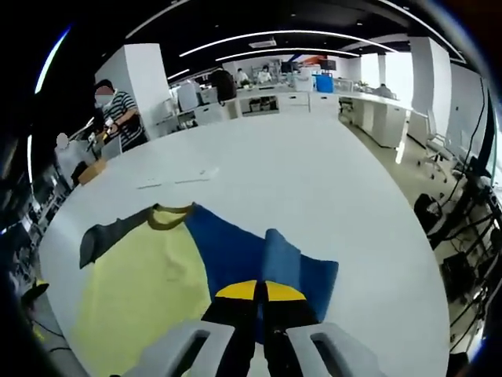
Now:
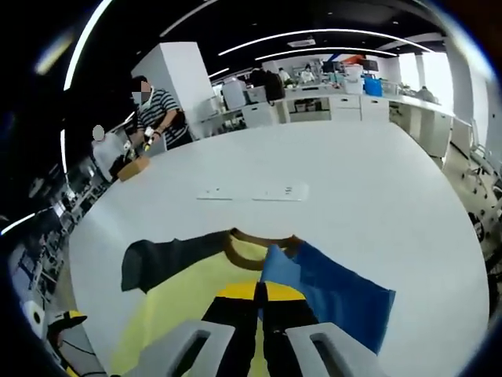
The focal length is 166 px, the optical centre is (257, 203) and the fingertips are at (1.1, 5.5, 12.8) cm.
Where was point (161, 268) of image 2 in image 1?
[107, 242]
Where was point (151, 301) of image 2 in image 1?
[98, 267]
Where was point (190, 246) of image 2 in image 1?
[127, 222]
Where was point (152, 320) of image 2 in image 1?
[100, 282]
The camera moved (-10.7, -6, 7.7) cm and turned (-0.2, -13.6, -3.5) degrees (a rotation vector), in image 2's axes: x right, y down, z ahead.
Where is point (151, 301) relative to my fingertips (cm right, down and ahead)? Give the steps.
In image 1: (98, 267)
Lens distortion: too large to triangulate
Depth by eye ≈ 22.4 cm
Right of the camera ≈ -19.8 cm
Down from the camera ≈ 18.2 cm
Offset = (right, down, depth) - fingertips = (-19.8, 18.2, 22.4) - (1.1, 5.5, 12.8) = (-20.9, 12.7, 9.6) cm
Is that point where the fingertips would close? no
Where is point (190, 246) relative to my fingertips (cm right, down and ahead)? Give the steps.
In image 1: (127, 222)
Lens distortion: significant, but it mostly cancels in the depth
Without the rotation = (127, 222) rotated by (0.2, 13.6, 3.5) degrees = (181, 213)
Shift in y = 213 - 246 = -33 px
Pixels from centre = 213 - 203 = 10 px
Depth = (focal length · move down - pixels from centre · move ahead) / shift = (166 · (-6) - 10 · 7.7) / (-33) = (-996 - 77) / (-33) = -1073 / (-33) = 32.5 cm
Right of the camera ≈ -14.1 cm
Down from the camera ≈ 9.0 cm
Offset = (right, down, depth) - fingertips = (-14.1, 9.0, 32.5) - (1.1, 5.5, 12.8) = (-15.2, 3.5, 19.7) cm
Is that point where the fingertips would close? no
